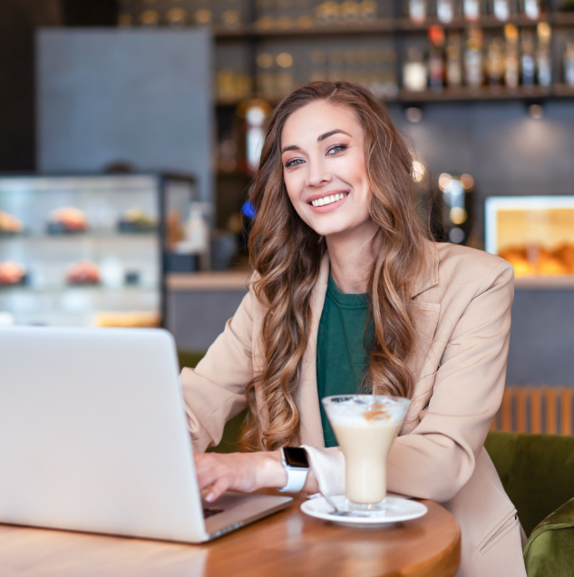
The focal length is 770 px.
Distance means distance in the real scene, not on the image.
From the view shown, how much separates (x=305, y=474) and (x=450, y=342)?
1.28 ft

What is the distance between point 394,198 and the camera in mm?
1441

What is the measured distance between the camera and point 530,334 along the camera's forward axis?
11.1ft

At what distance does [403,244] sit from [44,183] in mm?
2924

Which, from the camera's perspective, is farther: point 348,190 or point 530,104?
point 530,104

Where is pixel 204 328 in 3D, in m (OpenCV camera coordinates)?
(-0.40, 0.20, 3.73)

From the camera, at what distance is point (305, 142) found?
143 centimetres

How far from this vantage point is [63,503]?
894 mm

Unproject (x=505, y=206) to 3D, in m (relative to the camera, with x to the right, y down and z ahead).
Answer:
(1.29, -0.49, 4.57)

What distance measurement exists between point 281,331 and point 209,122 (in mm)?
3608

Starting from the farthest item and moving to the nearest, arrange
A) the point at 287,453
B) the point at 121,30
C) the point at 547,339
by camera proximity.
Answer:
the point at 121,30
the point at 547,339
the point at 287,453

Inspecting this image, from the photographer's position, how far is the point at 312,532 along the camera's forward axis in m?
0.89

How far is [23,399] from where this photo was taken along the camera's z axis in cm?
85

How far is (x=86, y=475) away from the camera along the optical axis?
0.86 metres

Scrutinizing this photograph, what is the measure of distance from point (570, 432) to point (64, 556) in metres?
2.67

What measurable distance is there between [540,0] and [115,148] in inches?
115

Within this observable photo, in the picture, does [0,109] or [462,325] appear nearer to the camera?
[462,325]

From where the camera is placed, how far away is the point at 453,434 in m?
1.13

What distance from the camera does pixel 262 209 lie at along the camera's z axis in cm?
160

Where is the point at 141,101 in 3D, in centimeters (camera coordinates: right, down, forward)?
(-92, -119, 491)

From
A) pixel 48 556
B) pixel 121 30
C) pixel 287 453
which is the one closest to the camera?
pixel 48 556

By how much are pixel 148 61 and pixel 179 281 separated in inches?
72.8
